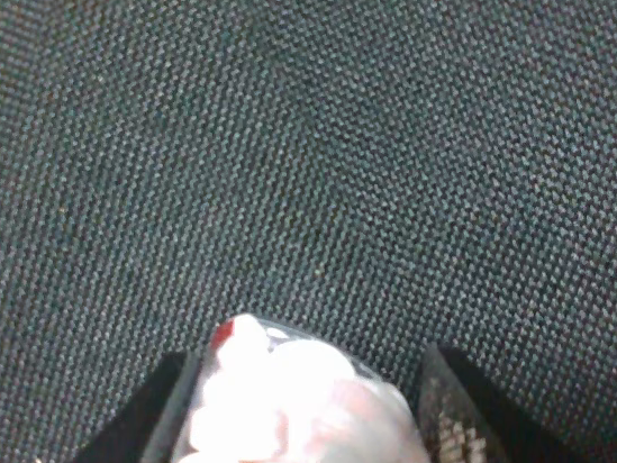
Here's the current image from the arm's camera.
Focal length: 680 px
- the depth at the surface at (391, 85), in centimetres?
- Maybe 12.8 centimetres.
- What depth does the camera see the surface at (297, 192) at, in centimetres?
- The surface at (297, 192) sits about 13.1 centimetres away.
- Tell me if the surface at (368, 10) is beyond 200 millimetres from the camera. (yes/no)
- no
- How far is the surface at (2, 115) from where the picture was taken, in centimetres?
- It's 13.2 centimetres away.
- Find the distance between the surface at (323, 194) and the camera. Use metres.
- 0.131 metres, roughly.
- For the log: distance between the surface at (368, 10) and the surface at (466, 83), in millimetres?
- I'd say 23 millimetres.
